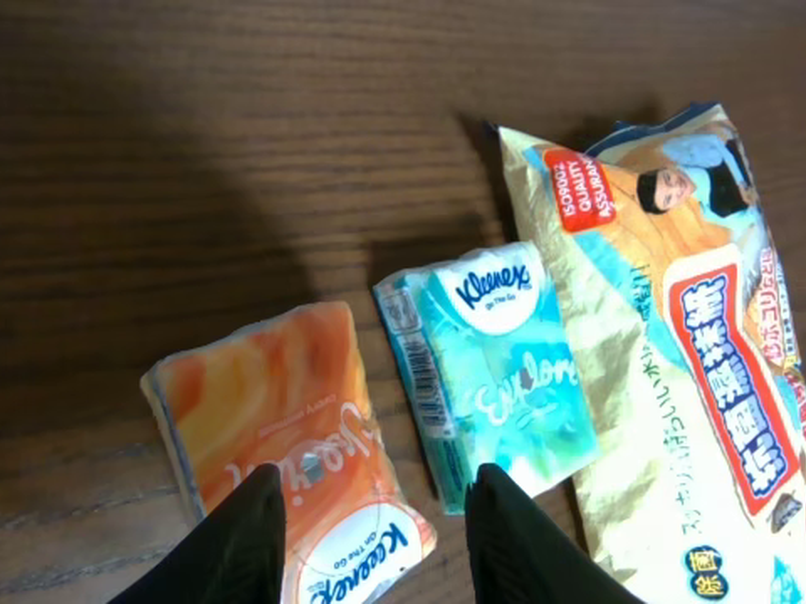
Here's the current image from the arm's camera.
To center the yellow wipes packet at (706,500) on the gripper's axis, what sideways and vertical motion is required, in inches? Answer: Shift 4.3in to the right and 2.5in down.
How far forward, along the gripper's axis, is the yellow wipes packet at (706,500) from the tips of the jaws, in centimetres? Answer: I'd say 5.8cm.
